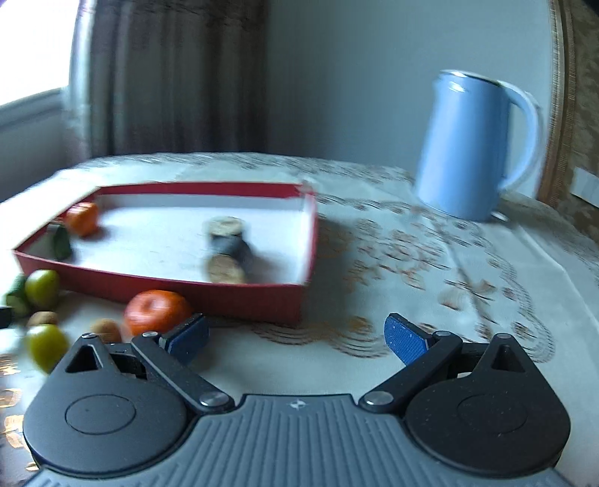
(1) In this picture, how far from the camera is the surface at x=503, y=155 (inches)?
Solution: about 12.6 inches
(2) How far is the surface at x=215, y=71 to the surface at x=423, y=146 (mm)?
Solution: about 918 millimetres
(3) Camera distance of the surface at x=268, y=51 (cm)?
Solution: about 109.0 centimetres
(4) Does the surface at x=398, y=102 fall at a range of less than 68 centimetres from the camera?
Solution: no
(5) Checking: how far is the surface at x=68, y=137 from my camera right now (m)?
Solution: about 0.662 metres
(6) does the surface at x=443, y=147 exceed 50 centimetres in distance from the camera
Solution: no
